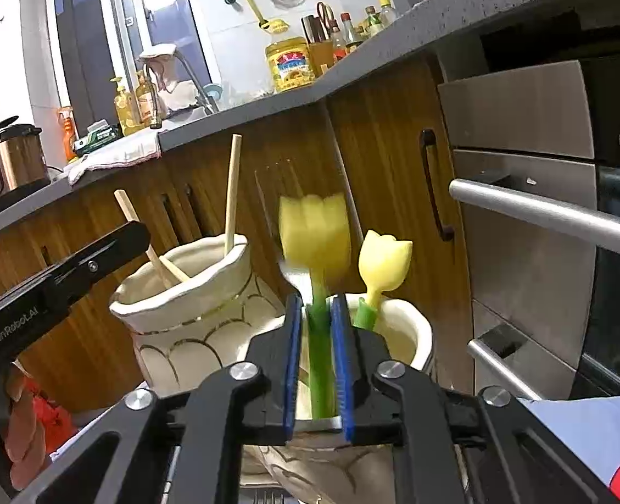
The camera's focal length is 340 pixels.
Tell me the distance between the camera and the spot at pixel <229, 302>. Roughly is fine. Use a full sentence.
From where the picture was taken, the spot at pixel <229, 302> is about 6 inches away.
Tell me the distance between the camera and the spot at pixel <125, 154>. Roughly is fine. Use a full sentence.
From where the picture was taken, the spot at pixel <125, 154> is about 26 inches away.
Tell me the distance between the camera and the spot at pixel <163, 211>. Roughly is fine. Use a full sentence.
From where the picture was taken, the spot at pixel <163, 211> is about 30 inches away.
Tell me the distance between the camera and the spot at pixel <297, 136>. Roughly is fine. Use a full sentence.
From where the picture was taken, the spot at pixel <297, 136> is about 31 inches away.
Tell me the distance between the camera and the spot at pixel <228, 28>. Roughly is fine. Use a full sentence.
From where the picture was taken, the spot at pixel <228, 28> is about 44 inches away.
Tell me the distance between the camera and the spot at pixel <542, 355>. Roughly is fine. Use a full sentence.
From where the picture was taken, the spot at pixel <542, 355> is about 12 inches away.
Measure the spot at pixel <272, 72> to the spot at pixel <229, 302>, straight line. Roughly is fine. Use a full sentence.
The Euclidean distance from the spot at pixel <272, 72> to the spot at pixel <229, 302> measures 45 inches.
